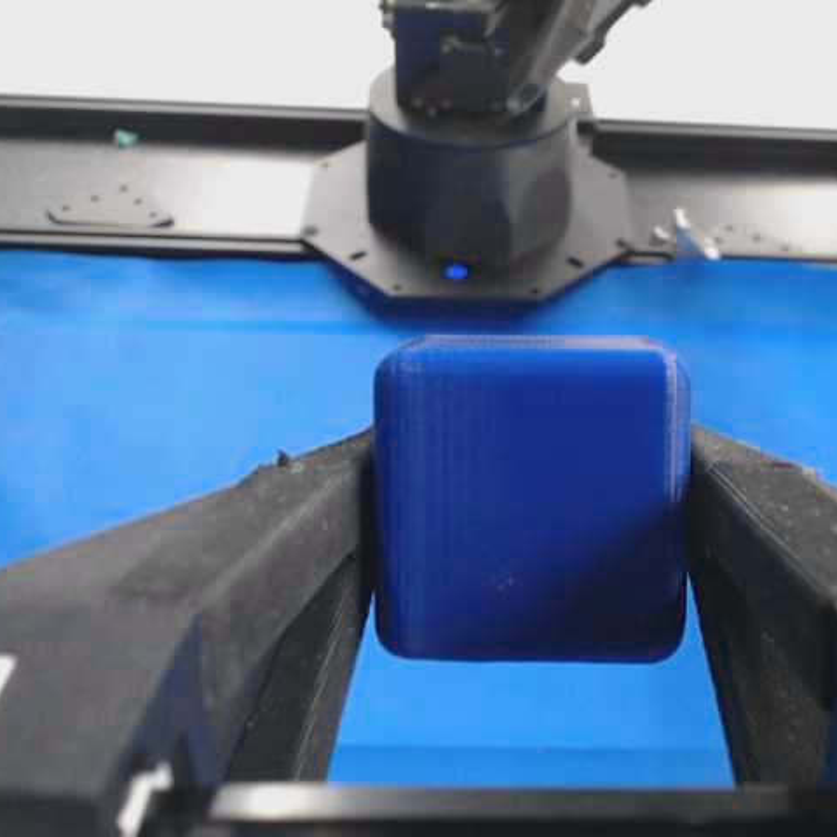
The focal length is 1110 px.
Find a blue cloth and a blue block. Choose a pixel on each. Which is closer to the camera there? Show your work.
Blue cloth: at (143, 379), depth ≈ 59.3 cm
Blue block: at (534, 454), depth ≈ 14.2 cm
Comparison: 14.2 < 59.3
Answer: blue block
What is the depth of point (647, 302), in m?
0.660
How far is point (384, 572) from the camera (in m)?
0.143
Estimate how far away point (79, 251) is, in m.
0.666
